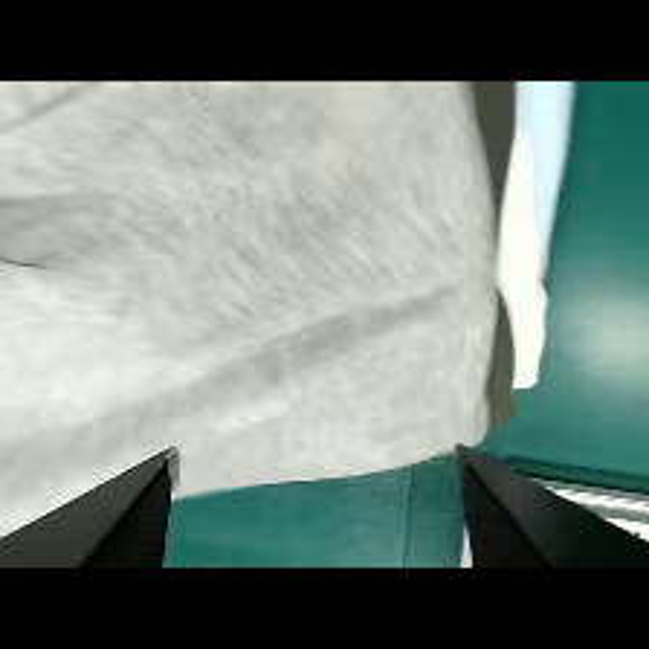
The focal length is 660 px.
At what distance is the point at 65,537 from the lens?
116mm

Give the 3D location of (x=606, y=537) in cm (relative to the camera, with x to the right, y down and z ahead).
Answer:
(5.5, 3.0, 11.2)

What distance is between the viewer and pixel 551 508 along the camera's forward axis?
0.410ft

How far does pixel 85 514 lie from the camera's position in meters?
0.126

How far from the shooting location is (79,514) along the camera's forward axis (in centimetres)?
12.6

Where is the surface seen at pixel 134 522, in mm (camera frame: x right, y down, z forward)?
(-30, 34, 138)

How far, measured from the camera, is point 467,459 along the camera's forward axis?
15.7cm

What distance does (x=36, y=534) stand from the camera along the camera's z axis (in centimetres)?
11.8

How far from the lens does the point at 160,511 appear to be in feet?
0.509

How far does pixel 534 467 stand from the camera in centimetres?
36.7

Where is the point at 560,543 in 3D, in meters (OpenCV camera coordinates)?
(0.047, 0.031, 0.113)

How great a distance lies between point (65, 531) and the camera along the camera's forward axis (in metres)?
0.118
